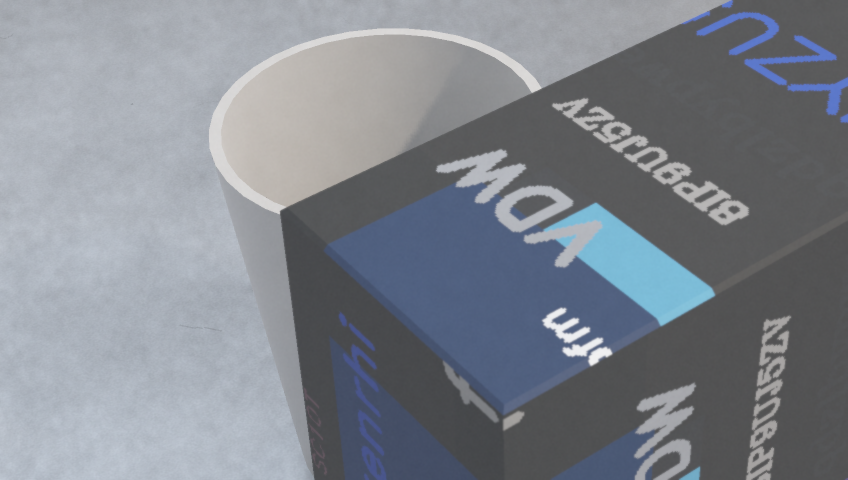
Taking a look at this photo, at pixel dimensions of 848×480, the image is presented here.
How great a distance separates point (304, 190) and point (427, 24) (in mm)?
211

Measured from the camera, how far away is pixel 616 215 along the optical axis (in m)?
0.237

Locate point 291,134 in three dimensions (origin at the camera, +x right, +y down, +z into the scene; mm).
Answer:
(-35, -28, 444)

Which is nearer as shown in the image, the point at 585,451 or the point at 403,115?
the point at 585,451

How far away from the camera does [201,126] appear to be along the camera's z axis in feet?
1.980

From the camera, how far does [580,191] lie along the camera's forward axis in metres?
0.241

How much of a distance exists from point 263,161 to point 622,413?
22.8 cm

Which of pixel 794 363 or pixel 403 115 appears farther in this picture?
pixel 403 115

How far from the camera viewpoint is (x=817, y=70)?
26.2 cm

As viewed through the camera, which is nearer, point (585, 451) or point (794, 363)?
point (585, 451)

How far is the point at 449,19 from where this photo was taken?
652mm

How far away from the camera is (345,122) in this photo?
0.451 metres

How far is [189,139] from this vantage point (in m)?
0.597

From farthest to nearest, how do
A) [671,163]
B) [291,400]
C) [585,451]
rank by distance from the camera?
[291,400] > [671,163] > [585,451]

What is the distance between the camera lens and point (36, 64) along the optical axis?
25.21 inches

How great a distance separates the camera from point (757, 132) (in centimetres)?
25.0

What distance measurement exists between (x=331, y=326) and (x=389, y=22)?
420 millimetres

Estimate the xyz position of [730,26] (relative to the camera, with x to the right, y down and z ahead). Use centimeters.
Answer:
(5.0, -3.5, 27.3)

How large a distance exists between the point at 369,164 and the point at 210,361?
0.090 metres

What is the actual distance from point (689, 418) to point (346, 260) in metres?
0.054

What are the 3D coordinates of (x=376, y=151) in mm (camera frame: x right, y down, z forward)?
(-13, -24, 458)

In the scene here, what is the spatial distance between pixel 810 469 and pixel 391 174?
0.277 ft

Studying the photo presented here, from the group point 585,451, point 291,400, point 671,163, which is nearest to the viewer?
point 585,451
